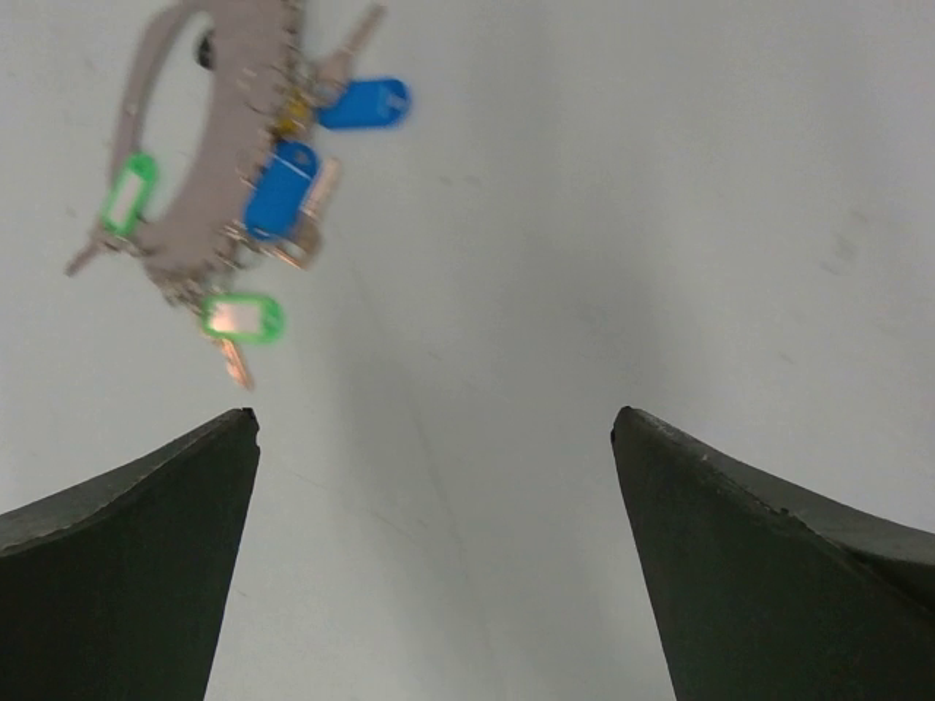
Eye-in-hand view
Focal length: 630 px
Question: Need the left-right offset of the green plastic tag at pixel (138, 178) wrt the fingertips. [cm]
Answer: Left by 16 cm.

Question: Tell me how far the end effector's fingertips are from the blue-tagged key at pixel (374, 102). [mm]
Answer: 187 mm.

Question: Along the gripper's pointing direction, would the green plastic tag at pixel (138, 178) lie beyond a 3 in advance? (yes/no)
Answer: Yes.

